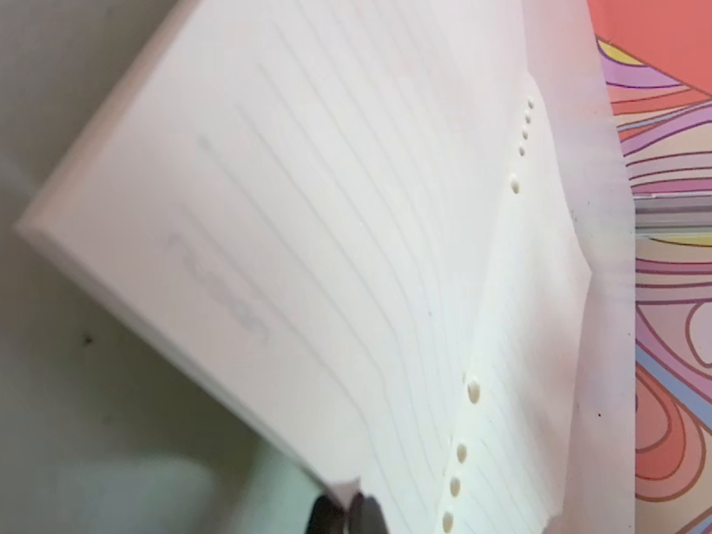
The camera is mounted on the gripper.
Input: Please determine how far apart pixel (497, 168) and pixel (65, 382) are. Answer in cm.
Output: 17.1 cm.
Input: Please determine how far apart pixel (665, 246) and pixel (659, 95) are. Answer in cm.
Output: 21.6 cm.
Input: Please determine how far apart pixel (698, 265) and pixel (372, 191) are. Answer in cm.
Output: 68.4 cm.
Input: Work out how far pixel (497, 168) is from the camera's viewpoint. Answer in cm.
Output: 21.2 cm.
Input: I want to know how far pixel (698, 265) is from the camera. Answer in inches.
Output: 27.0 in.
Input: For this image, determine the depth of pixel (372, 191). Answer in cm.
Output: 12.3 cm.
